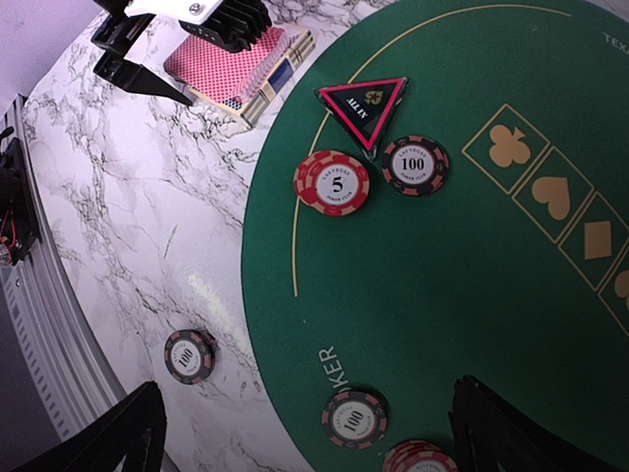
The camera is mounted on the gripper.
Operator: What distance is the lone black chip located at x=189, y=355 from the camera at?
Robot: 219 mm
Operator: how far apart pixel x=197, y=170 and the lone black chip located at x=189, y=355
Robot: 141 mm
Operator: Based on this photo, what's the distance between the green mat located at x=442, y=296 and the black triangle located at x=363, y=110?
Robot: 131 mm
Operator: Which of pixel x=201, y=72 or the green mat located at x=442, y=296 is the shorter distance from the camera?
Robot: the green mat located at x=442, y=296
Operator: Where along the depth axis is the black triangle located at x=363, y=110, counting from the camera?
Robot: 217 mm
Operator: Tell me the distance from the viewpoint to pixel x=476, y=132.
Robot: 205 mm
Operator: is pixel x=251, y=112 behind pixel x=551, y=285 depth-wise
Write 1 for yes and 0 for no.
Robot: 1
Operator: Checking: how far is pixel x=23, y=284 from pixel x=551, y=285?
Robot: 511 mm
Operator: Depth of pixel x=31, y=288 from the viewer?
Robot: 296 mm
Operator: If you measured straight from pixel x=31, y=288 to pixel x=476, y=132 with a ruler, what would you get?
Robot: 459 mm
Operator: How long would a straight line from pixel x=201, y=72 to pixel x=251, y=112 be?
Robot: 51 mm
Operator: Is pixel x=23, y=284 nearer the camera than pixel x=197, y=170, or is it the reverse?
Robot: pixel x=197, y=170
